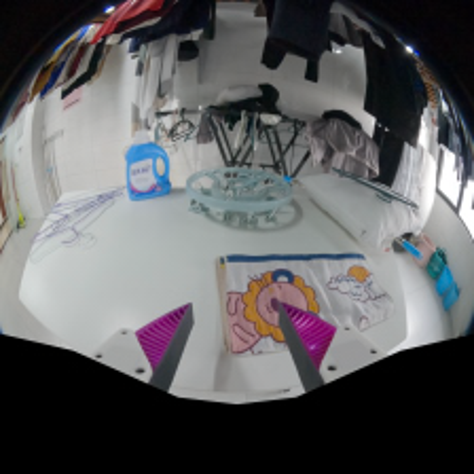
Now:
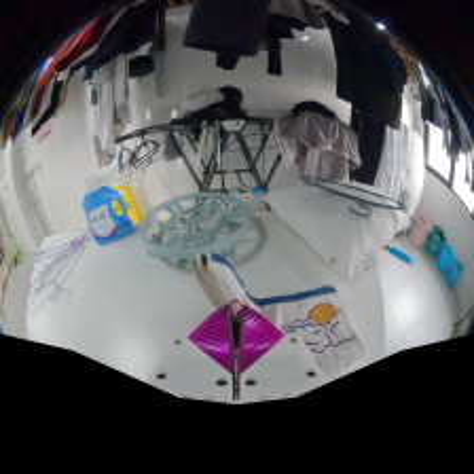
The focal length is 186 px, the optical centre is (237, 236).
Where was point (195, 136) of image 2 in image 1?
[230, 125]
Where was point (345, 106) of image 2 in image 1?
[370, 120]
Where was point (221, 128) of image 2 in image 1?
[258, 119]
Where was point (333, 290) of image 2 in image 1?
[363, 258]
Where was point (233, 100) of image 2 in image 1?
[270, 97]
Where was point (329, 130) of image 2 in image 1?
[354, 138]
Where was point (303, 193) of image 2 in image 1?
[337, 180]
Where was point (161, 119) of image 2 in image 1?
[198, 104]
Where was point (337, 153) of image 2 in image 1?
[359, 160]
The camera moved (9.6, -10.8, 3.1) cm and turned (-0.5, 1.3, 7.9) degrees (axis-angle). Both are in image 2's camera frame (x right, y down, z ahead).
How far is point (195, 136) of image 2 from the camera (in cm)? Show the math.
Match in image 1: (230, 125)
Lens distortion: too large to triangulate
Depth by eye ≈ 107.5 cm
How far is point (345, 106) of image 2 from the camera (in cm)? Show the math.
Match in image 1: (370, 120)
Lens distortion: too large to triangulate
Depth by eye ≈ 124.7 cm
